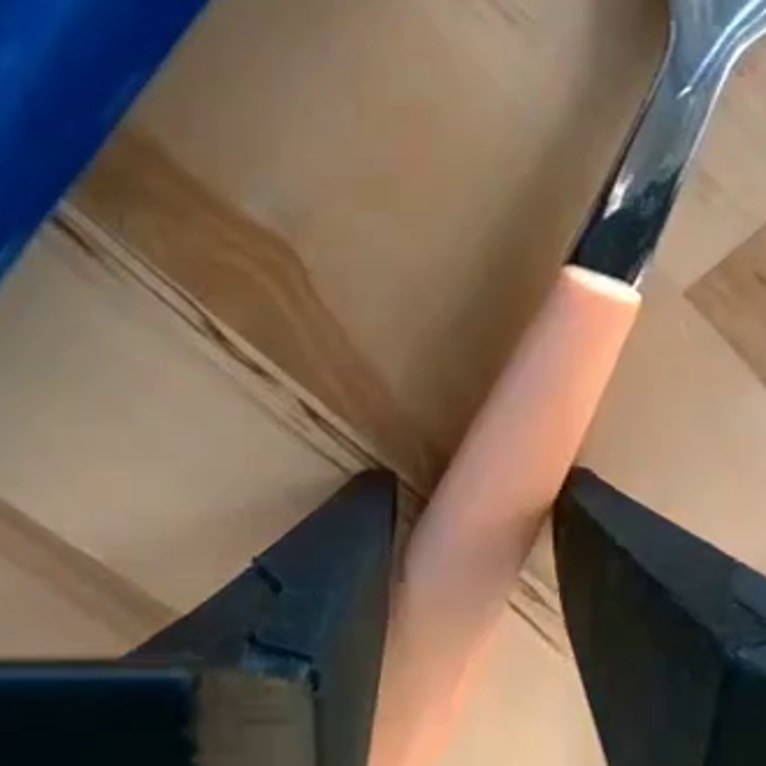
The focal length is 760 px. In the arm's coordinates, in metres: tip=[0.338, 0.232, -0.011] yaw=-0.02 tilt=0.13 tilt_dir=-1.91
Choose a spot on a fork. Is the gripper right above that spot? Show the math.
Fork: at (579, 347)
Where the gripper would land: (478, 500)
Gap right in the picture ≈ 0.009 m
Gap up in the picture ≈ 0.029 m
Picture right, in the arm's axes = (cos(yaw), sin(yaw)) = (cos(-0.02), sin(-0.02)) = (1.000, -0.020)
Picture up, in the arm's axes = (-sin(yaw), cos(yaw)) = (0.020, 1.000)
Move = gap right · picture right + gap up · picture up = 0.009 · (1.000, -0.020) + 0.029 · (0.020, 1.000) = (0.010, 0.029) m
Target = tip + move = (0.338, 0.232) + (0.010, 0.029) = (0.348, 0.261) m
Length of the move = √(0.010² + 0.029²) = 0.031 m
Lined up (within 0.02 m)? 0.031 ≥ 0.02, so no
